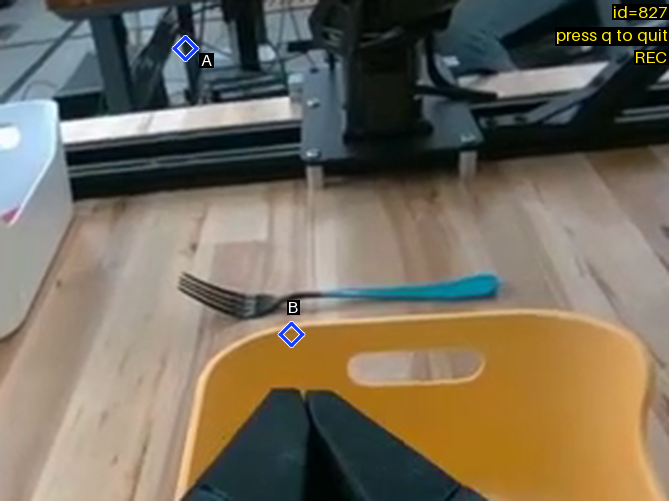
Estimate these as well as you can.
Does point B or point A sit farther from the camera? point A
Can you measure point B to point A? 246.5 centimeters
